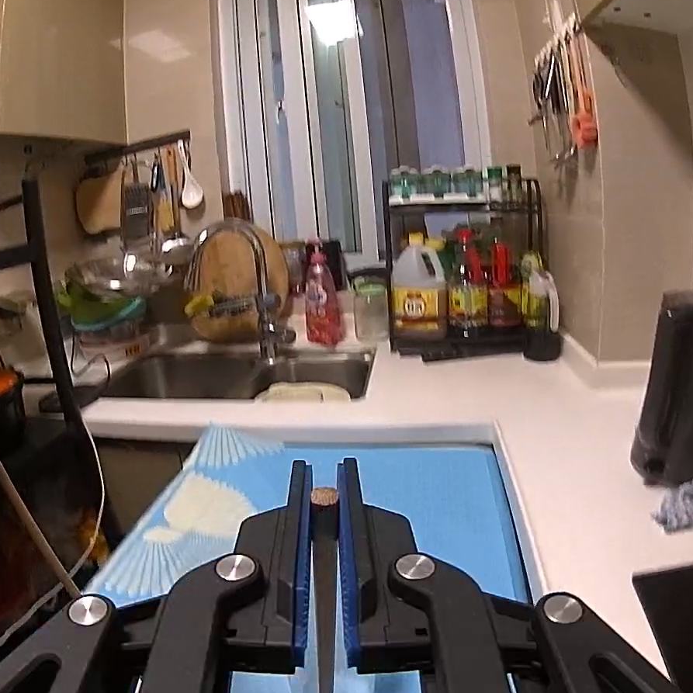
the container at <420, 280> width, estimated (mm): 132
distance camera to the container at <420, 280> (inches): 43.8
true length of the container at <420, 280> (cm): 26.2
